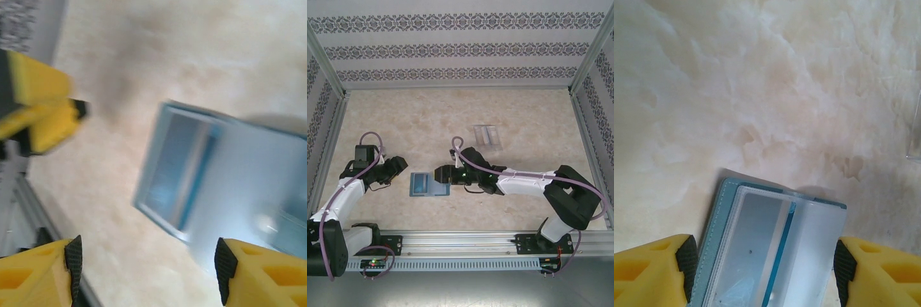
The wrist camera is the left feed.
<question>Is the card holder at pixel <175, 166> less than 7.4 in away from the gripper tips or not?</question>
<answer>yep</answer>
